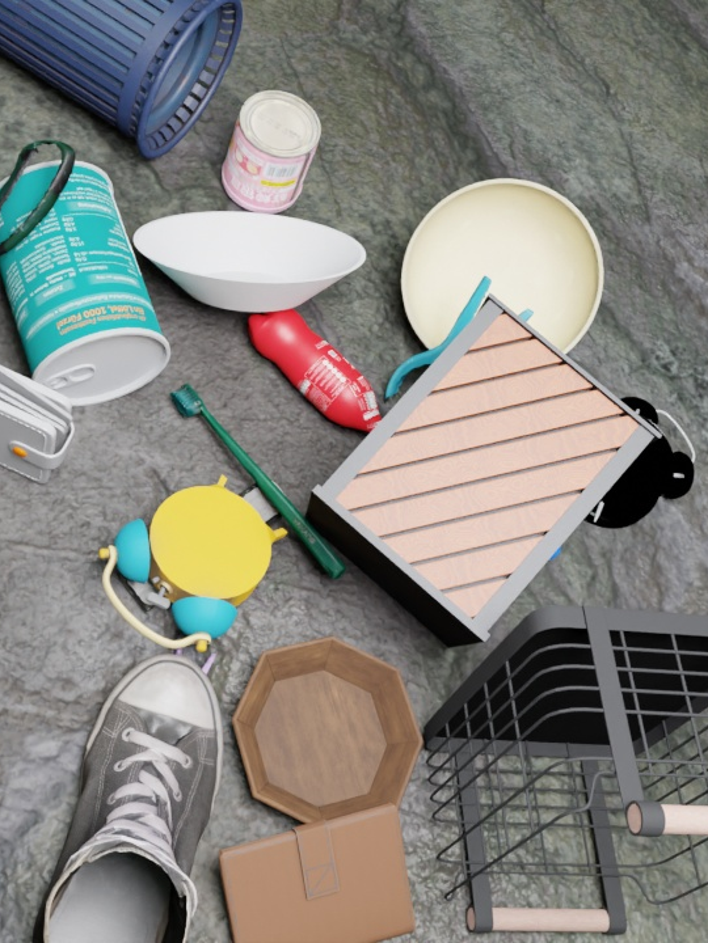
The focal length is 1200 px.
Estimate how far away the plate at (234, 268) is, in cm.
91.1
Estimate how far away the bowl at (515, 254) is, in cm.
94.8
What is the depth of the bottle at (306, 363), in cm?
91.3
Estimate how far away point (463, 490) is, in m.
0.746
